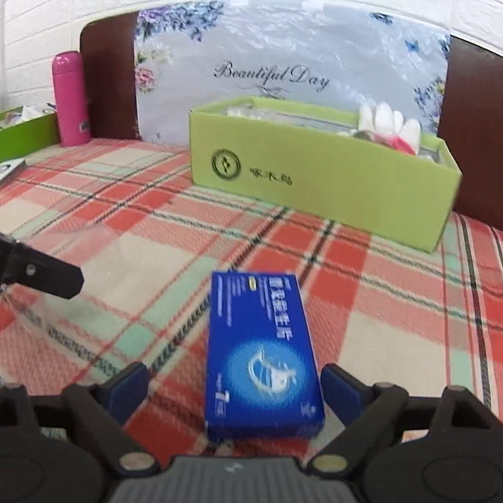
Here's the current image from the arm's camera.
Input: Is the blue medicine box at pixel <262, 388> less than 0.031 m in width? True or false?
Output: false
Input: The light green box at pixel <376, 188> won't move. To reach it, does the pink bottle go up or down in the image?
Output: down
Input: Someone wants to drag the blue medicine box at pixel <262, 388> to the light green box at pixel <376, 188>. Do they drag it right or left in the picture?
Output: right
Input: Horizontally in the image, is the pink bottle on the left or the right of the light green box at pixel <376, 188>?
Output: left
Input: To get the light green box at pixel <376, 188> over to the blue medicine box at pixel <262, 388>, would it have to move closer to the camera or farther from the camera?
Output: closer
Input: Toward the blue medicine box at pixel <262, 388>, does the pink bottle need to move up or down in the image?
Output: down
